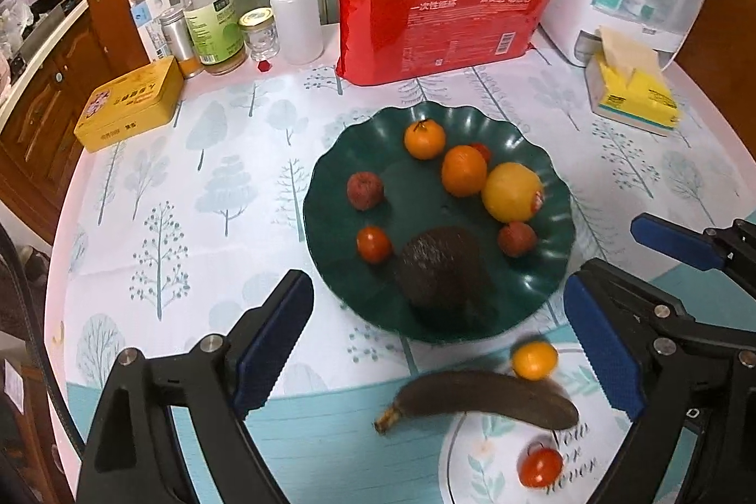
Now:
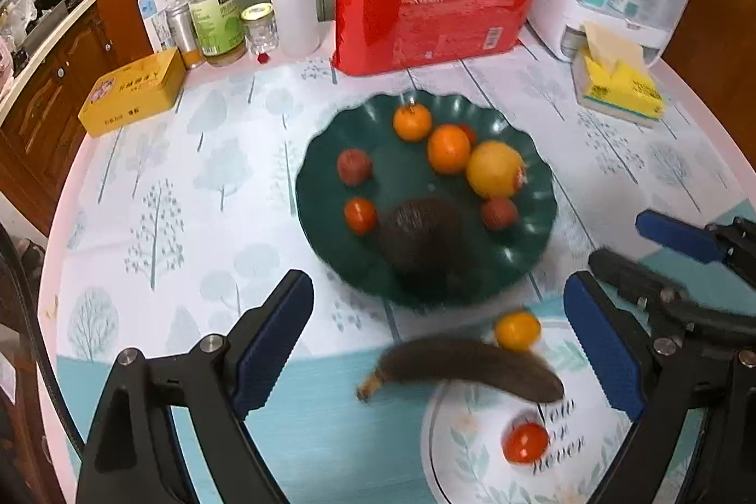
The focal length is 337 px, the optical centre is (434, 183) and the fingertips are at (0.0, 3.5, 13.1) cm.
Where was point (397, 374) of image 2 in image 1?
[414, 406]
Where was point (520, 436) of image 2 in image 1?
[536, 462]
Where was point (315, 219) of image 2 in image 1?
[325, 246]
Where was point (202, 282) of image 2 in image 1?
[209, 311]
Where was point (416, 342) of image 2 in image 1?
[433, 374]
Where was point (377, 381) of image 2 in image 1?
[395, 414]
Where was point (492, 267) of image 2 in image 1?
[509, 296]
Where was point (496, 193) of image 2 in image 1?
[514, 218]
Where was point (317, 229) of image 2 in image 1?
[327, 258]
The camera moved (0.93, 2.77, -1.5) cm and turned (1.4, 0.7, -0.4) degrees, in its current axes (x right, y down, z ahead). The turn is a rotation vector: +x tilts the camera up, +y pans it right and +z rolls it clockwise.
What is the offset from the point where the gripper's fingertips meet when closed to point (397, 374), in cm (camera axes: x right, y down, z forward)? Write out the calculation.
Same point in image 1: (414, 406)
Lens distortion: too large to triangulate
Depth by eye ≈ 20.6 cm
Right of the camera ≈ -2.6 cm
Down from the camera ≈ 13.2 cm
Offset = (right, down, depth) − fingertips = (-2.6, 13.2, 20.6) − (0.0, 3.5, 13.1) = (-2.6, 9.7, 7.5) cm
Between the fingers? no
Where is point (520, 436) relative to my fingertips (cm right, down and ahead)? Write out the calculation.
Same point in image 1: (536, 462)
Lens distortion: too large to triangulate
Depth by eye ≈ 18.4 cm
Right of the camera ≈ 6.1 cm
Down from the camera ≈ 18.0 cm
Offset = (right, down, depth) − fingertips = (6.1, 18.0, 18.4) − (0.0, 3.5, 13.1) = (6.1, 14.5, 5.3) cm
Between the fingers? no
